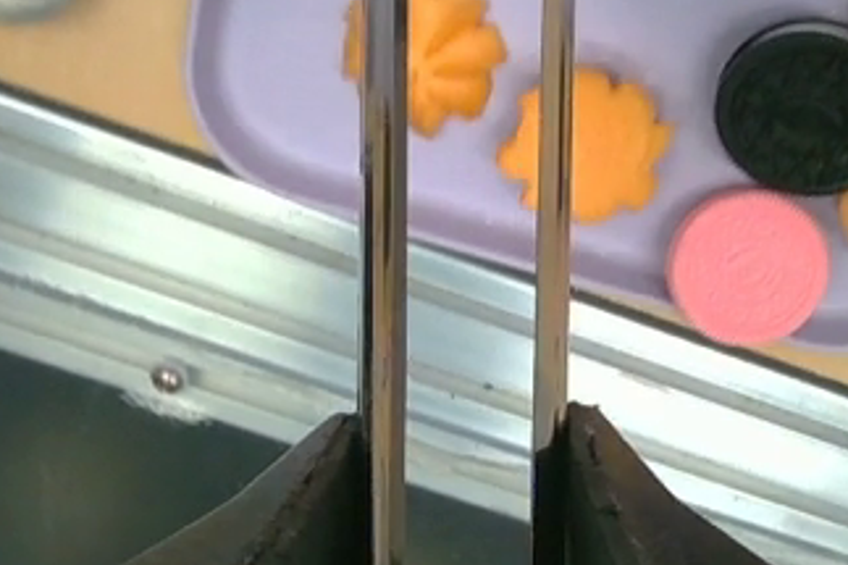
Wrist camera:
If we keep only the pixel columns to the right of the pink round seen at <749, 256>'s center, is the orange flower cookie seen at <620, 137>'s center kept? Format: JSON -> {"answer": "no"}
A horizontal line sweeps down the photo from the top edge. Which of the pink round seen at <749, 256> or the black round seen at <807, 111> does it touch first? Format: JSON -> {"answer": "the black round"}
If a tape measure were stretched from the orange flower cookie seen at <620, 137> to the pink round seen at <749, 256>, which way would it unroll in the image, left or right? Format: JSON -> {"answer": "right"}
In OpenGL-style texture coordinates with v = 0 at the bottom of the image, which has the greater v, the black round seen at <807, 111> or the pink round seen at <749, 256>? Format: JSON -> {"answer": "the black round"}
